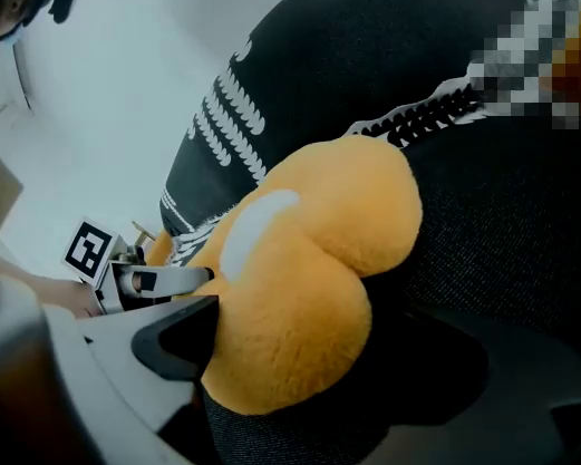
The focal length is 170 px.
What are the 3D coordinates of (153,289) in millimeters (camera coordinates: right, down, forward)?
(-142, 61, 147)

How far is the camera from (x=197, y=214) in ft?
2.086

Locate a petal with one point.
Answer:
[287,323]

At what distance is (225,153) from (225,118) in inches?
3.21

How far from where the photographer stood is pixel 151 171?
0.677 metres

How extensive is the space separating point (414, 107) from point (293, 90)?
0.598 feet

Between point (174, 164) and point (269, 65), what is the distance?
0.469 m

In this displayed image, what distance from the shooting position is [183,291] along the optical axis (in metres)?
0.155

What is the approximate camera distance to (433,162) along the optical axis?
5.43 inches

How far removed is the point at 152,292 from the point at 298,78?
341 mm

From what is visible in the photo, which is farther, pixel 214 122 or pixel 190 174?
pixel 190 174

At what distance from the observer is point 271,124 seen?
0.270 metres

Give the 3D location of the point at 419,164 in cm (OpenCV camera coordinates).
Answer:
(14.4, -7.4, 15.0)

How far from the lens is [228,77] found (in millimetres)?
240

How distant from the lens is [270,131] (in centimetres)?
28.0

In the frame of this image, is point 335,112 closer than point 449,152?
No

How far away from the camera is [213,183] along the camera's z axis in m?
0.455

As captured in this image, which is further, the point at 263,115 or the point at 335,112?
the point at 263,115
